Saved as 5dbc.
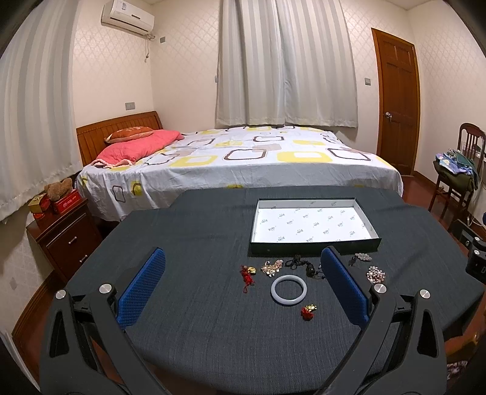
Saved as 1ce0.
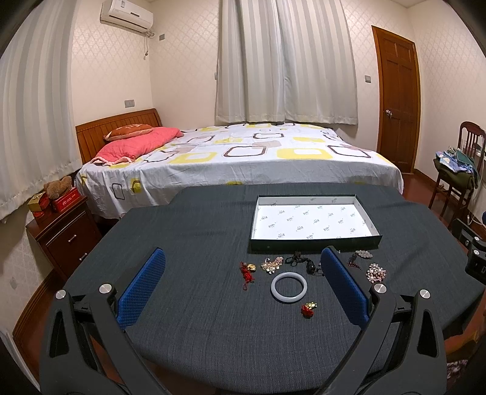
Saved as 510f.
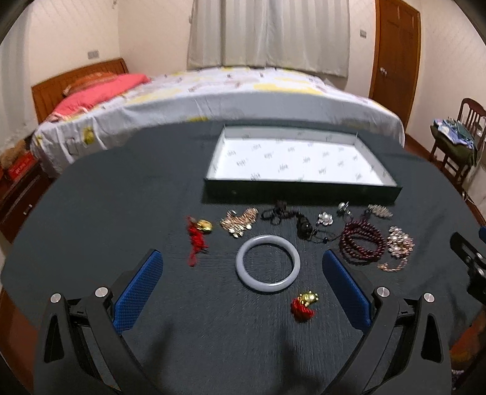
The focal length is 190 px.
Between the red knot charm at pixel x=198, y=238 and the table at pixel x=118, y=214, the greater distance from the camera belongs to the table.
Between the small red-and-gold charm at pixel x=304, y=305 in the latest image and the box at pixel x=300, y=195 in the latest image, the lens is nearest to the small red-and-gold charm.
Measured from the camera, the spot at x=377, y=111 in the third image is 555mm away.
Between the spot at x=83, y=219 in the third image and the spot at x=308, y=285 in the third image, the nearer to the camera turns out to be the spot at x=308, y=285 in the third image.
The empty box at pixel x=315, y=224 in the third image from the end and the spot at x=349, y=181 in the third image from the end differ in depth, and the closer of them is the empty box at pixel x=315, y=224 in the third image from the end.
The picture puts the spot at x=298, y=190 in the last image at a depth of 263mm.
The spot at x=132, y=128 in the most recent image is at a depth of 635mm.
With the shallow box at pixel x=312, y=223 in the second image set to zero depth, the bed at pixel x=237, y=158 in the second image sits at 385mm.
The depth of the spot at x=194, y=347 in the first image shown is 224mm.
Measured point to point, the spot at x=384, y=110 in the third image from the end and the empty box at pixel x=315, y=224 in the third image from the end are 2302mm apart.
